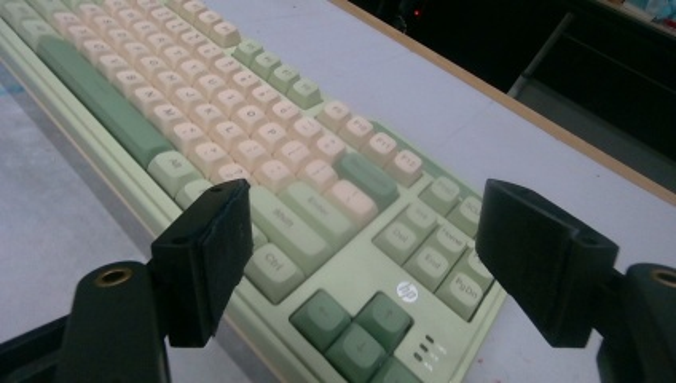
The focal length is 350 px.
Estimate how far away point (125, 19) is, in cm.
24.1
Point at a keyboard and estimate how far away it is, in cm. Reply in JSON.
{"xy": [367, 299], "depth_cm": 15.1}
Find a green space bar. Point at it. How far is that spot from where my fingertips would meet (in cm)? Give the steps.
Where the fingertips would meet: at (364, 211), depth ≈ 11.2 cm
Green space bar: at (120, 117), depth ≈ 17.8 cm
Ahead = object depth − fingertip depth = 17.8 − 11.2 = 6.6 cm
Right of the fingertips ≈ -12.1 cm
Down from the fingertips ≈ -4.5 cm
Distance = √(ahead² + right² + down²) = √(6.6² + (-12.1)² + (-4.5)²) = 14.5 cm
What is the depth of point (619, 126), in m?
1.384
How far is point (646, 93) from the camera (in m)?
1.293
